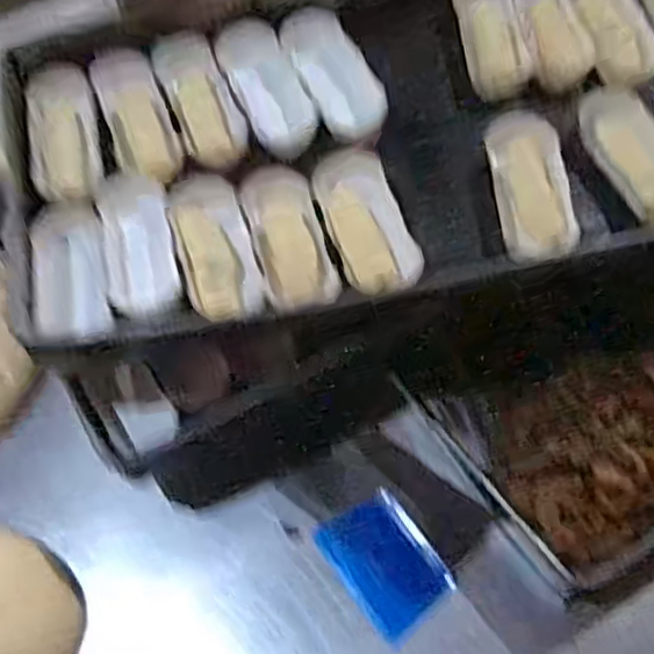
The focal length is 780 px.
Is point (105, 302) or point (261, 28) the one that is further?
point (261, 28)

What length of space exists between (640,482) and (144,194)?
53.0cm

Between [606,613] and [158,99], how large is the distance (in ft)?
2.117

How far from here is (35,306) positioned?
689 millimetres

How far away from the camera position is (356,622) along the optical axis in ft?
2.260

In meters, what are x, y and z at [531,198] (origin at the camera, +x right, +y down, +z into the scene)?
(0.186, -0.111, 0.724)

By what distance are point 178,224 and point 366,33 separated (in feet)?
0.891

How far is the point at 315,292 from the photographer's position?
0.699 meters

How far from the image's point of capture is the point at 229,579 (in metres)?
0.710

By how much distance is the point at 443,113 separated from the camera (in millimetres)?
784

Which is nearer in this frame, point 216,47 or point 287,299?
point 287,299

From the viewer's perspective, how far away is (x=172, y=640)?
0.690m

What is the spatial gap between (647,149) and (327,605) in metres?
0.506

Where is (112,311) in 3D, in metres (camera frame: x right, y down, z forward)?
(-0.184, -0.008, 0.700)

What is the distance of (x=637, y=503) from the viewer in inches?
26.83

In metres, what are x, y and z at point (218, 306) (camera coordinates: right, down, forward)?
(-0.092, -0.013, 0.694)

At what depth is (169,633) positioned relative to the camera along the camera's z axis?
27.25 inches

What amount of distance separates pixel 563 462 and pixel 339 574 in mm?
231

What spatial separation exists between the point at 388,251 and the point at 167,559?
34.8 cm

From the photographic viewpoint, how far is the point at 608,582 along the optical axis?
669 mm

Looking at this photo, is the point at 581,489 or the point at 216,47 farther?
the point at 216,47
